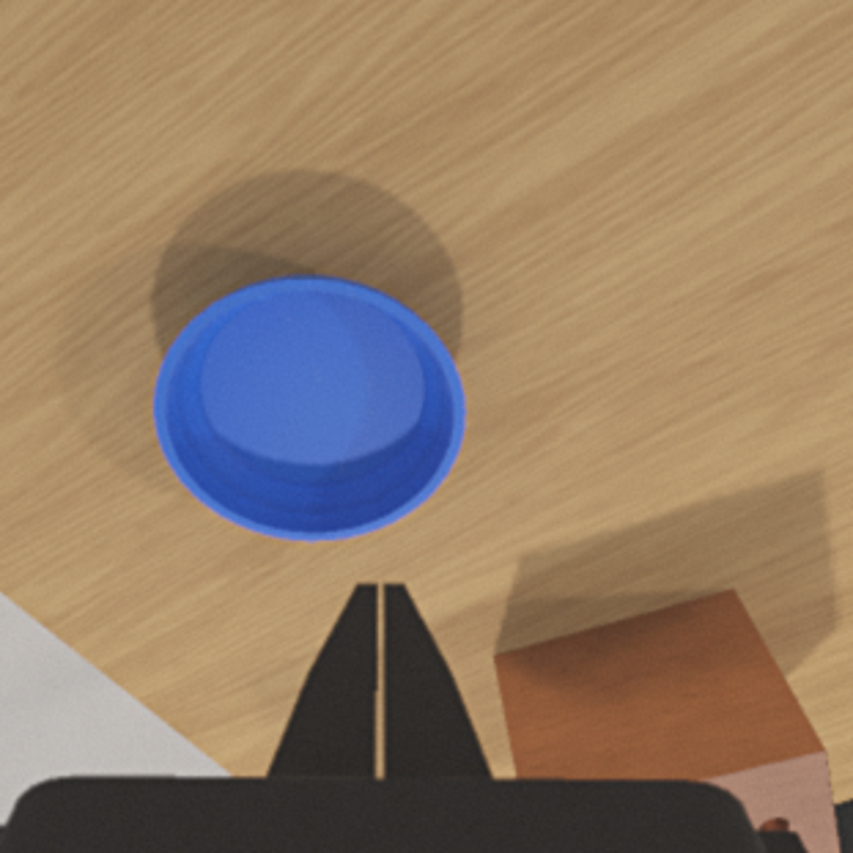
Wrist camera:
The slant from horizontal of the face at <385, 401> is 0 deg.
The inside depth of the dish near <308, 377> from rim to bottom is 0.02 metres.
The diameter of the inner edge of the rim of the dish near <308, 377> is 0.09 metres.
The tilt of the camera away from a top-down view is 34 deg.
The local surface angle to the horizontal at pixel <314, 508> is 66 deg.
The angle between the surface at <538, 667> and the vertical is 0 deg.
